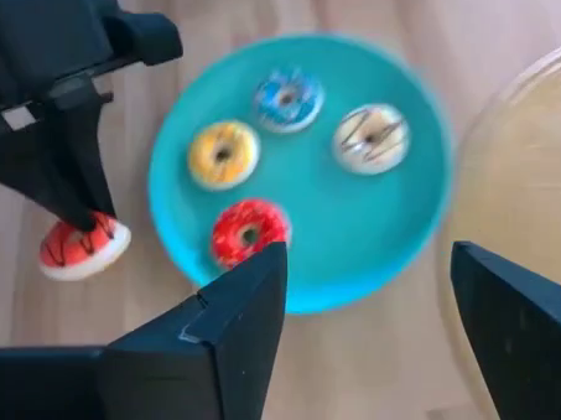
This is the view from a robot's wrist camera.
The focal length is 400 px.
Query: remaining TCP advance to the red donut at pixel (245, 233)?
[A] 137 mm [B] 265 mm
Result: [A] 137 mm
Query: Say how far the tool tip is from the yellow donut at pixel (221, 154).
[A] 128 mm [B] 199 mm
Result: [B] 199 mm
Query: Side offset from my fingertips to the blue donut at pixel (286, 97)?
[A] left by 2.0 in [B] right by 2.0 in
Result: [A] left by 2.0 in
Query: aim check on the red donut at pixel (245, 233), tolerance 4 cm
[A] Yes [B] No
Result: [B] No
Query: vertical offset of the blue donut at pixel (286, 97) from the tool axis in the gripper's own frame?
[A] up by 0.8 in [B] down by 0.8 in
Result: [A] up by 0.8 in
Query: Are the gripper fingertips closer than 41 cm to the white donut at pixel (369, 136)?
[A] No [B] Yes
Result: [B] Yes
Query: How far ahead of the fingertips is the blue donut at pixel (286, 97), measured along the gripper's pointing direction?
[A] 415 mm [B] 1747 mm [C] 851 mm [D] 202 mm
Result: [D] 202 mm
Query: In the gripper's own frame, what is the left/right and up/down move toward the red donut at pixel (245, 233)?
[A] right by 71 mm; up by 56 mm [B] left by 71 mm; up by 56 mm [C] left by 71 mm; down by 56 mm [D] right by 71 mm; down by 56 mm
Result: [C] left by 71 mm; down by 56 mm
